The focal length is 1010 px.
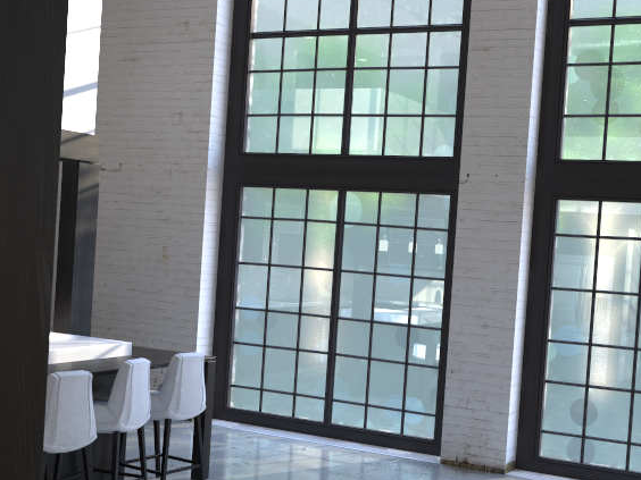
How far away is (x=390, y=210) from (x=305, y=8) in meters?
2.04

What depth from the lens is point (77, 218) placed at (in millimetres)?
7258

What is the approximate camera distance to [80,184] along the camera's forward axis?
23.8 ft

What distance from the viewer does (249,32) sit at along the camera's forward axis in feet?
31.0

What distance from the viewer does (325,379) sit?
29.5 ft

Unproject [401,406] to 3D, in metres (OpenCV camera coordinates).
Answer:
(0.70, 1.44, 8.63)

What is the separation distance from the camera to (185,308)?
9374 mm

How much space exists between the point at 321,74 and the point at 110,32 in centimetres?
224

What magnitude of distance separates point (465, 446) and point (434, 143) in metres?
2.55

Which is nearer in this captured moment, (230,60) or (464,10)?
(464,10)

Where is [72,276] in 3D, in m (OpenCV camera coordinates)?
(-1.76, 0.26, 7.24)

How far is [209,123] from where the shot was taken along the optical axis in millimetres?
9307

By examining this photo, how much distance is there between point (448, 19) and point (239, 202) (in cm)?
255

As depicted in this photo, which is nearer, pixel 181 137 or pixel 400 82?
pixel 400 82

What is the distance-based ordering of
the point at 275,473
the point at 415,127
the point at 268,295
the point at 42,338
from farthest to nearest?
1. the point at 268,295
2. the point at 415,127
3. the point at 275,473
4. the point at 42,338

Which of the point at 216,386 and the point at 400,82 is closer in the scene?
the point at 400,82

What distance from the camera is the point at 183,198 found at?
30.9 ft

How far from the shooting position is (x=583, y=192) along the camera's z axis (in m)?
7.86

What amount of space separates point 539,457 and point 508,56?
3.21 metres

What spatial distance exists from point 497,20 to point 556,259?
1.95 metres

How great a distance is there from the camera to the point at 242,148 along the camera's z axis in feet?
31.0

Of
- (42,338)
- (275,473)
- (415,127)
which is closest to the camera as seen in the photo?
(42,338)

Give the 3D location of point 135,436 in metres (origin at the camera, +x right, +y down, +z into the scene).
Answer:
(-1.55, 1.65, 8.48)
